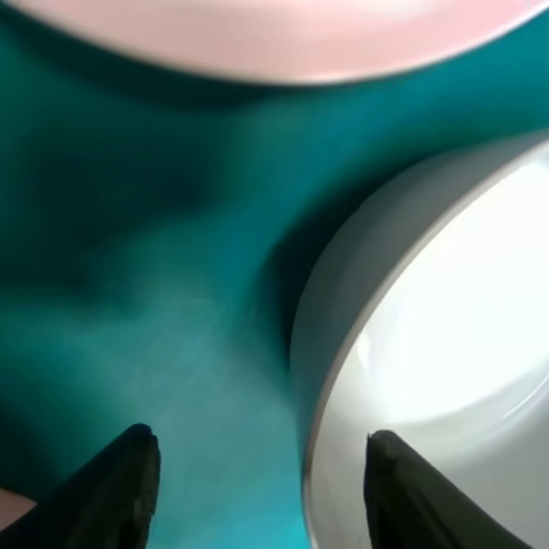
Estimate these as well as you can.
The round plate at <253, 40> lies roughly 0.076 m from the fingertips.
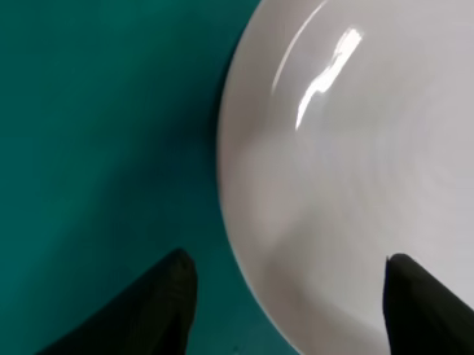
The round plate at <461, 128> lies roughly 0.097 m from the fingertips.
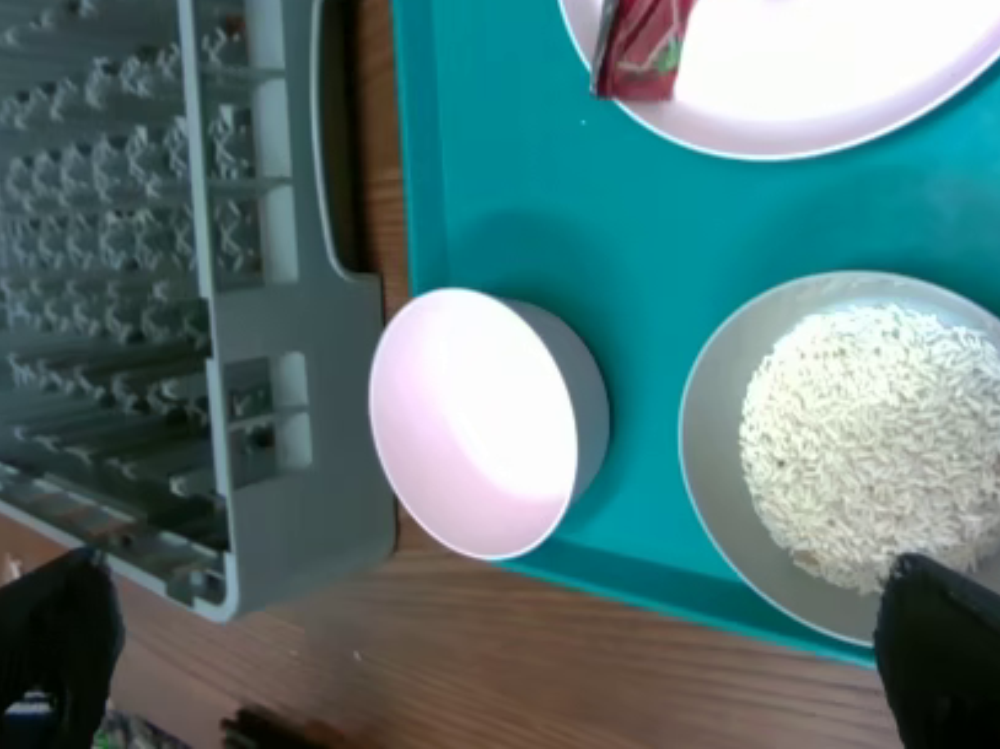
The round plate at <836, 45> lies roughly 0.250 m from the fingertips.
